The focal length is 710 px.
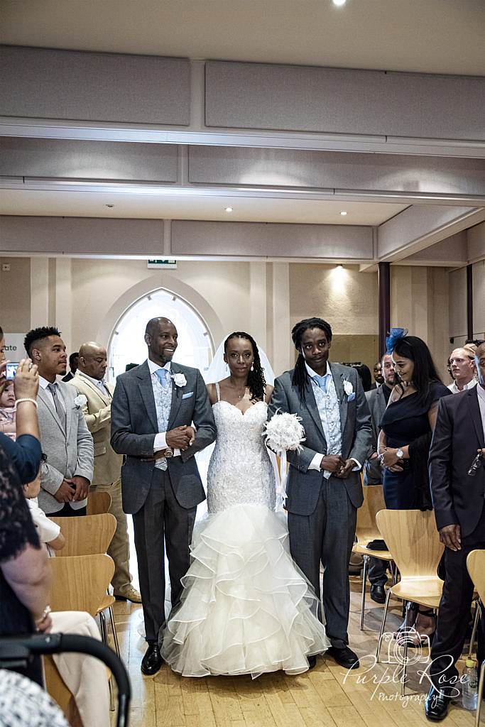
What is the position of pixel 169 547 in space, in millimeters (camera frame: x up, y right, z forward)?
(-1064, -422, 4117)

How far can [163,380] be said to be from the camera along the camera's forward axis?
414 centimetres

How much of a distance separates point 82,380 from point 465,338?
693 centimetres

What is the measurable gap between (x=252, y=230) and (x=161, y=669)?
6.57 m

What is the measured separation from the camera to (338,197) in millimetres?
6297

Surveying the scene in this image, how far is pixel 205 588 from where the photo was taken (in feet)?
12.3

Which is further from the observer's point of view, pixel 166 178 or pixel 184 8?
pixel 166 178

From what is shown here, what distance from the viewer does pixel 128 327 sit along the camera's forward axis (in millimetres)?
12773

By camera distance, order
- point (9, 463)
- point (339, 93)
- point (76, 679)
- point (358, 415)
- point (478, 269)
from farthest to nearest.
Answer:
point (478, 269)
point (339, 93)
point (358, 415)
point (76, 679)
point (9, 463)

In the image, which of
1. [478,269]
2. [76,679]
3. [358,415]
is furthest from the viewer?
[478,269]

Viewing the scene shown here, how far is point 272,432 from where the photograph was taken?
13.0 ft

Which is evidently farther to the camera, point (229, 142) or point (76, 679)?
point (229, 142)

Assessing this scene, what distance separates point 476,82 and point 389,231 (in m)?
4.32

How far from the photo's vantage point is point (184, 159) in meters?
5.95

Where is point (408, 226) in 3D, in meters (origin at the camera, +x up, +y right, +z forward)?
(1.71, 2.07, 8.89)

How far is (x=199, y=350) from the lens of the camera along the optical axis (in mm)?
12547

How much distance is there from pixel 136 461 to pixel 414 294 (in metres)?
7.92

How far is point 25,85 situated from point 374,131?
2370mm

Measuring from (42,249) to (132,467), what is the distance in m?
5.68

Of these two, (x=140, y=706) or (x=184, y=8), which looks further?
(x=184, y=8)

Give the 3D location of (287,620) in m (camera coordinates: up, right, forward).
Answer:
(-1.32, 0.23, 3.67)

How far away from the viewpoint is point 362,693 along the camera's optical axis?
359 centimetres

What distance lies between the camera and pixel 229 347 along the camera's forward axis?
424cm
